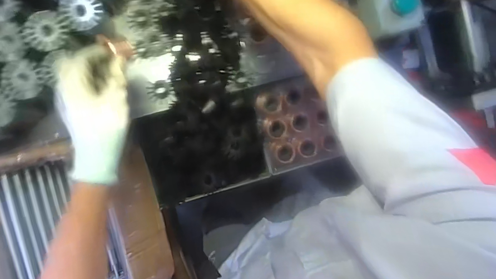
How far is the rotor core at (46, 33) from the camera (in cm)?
44.6
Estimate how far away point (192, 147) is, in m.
0.537
